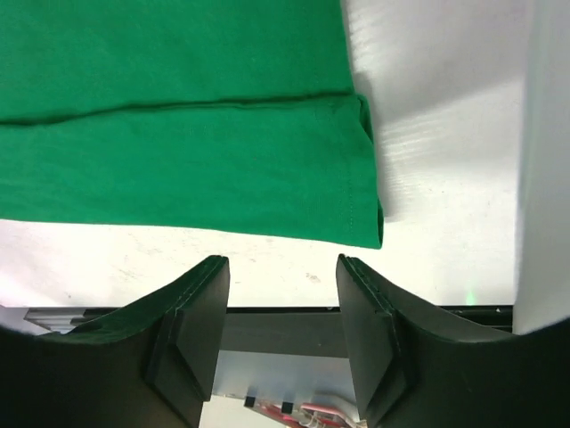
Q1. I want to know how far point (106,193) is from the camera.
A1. ~273 millimeters

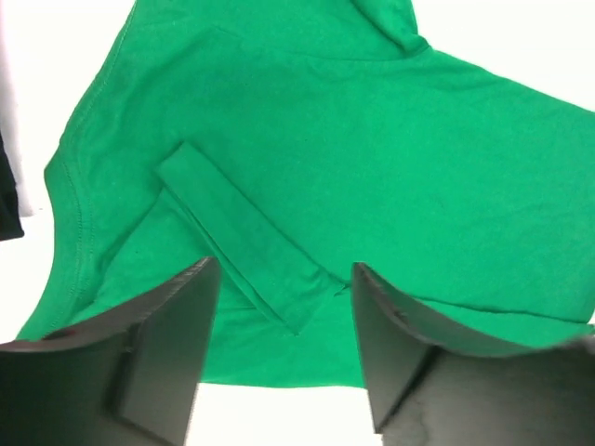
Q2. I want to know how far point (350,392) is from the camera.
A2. ~380 millimeters

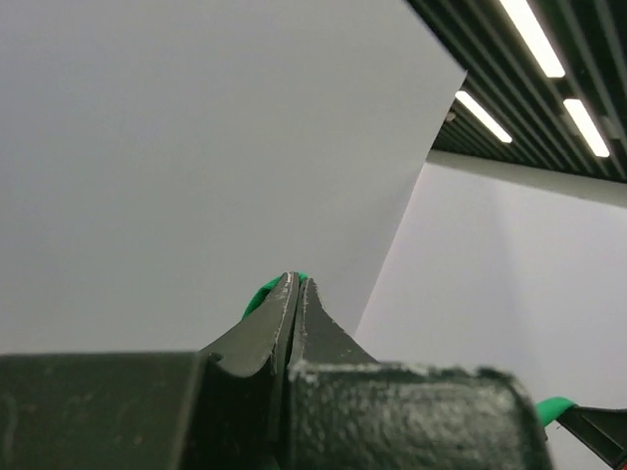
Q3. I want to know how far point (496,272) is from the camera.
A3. ~924 millimeters

